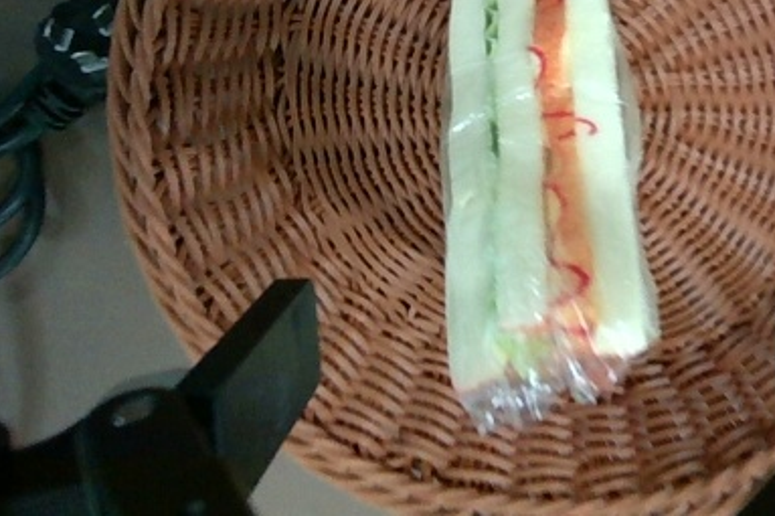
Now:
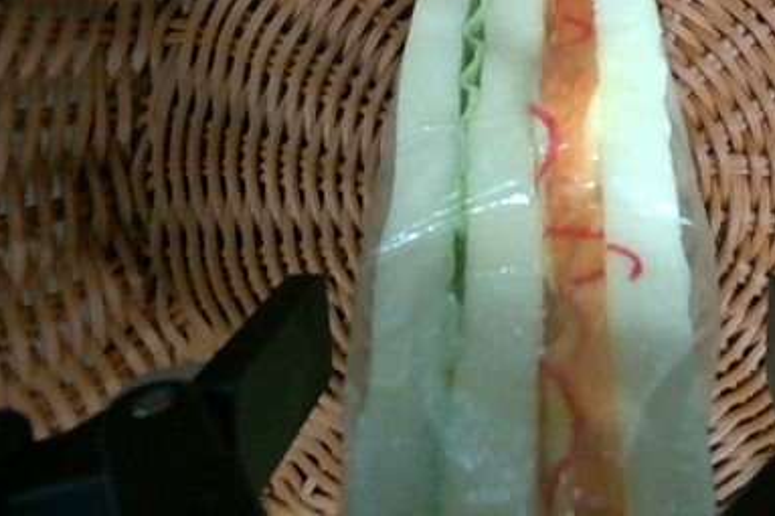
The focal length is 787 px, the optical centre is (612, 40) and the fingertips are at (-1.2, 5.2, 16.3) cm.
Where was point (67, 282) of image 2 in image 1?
[249, 186]
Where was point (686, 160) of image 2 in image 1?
[628, 73]
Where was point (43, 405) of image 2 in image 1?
[247, 259]
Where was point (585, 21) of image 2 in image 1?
out of view
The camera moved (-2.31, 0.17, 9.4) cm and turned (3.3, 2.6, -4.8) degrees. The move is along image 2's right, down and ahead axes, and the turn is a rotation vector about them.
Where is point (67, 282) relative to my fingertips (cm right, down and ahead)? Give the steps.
In image 1: (249, 186)
Lens distortion: small
Without the rotation = (249, 186) rotated by (-3.3, -2.6, 4.8) degrees = (187, 204)
Disparity in x = 187 − 67 = 120 px
Pixels from centre = 187 − 612 = -425 px
Depth = (focal length × move right − pixels from centre × move ahead) ÷ disparity = (787 × (-2.31) − (-425) × 9.4) ÷ 120 = (-1817.97 − (-3995)) ÷ 120 = 2177.03 ÷ 120 = 18.1 cm
Right of the camera = (x − centre x) × depth ÷ focal length = (67 − 612) × 18.1 ÷ 787 = -12.5 cm
Down from the camera = (y − centre y) × depth ÷ focal length = (282 − 40) × 18.1 ÷ 787 = 5.6 cm
Offset = (right, down, depth) − fingertips = (-12.5, 5.6, 18.1) − (-1.2, 5.2, 16.3) = (-11.3, 0.4, 1.8) cm
Would the fingertips close on that exact spot? no
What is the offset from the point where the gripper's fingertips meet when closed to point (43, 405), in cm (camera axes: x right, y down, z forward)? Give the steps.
In image 1: (247, 259)
Lens distortion: small
Without the rotation = (247, 259) rotated by (-3.3, -2.6, 4.8) degrees = (176, 280)
Disparity in x = 176 − 43 = 133 px
Pixels from centre = 176 − 612 = -436 px
Depth = (focal length × move right − pixels from centre × move ahead) ÷ disparity = (787 × (-2.31) − (-436) × 9.4) ÷ 133 = (-1817.97 − (-4098.4)) ÷ 133 = 2280.43 ÷ 133 = 17.1 cm
Right of the camera = (x − centre x) × depth ÷ focal length = (43 − 612) × 17.1 ÷ 787 = -12.4 cm
Down from the camera = (y − centre y) × depth ÷ focal length = (405 − 40) × 17.1 ÷ 787 = 7.9 cm
Offset = (right, down, depth) − fingertips = (-12.4, 7.9, 17.1) − (-1.2, 5.2, 16.3) = (-11.2, 2.7, 0.8) cm
Would the fingertips close on that exact spot? no
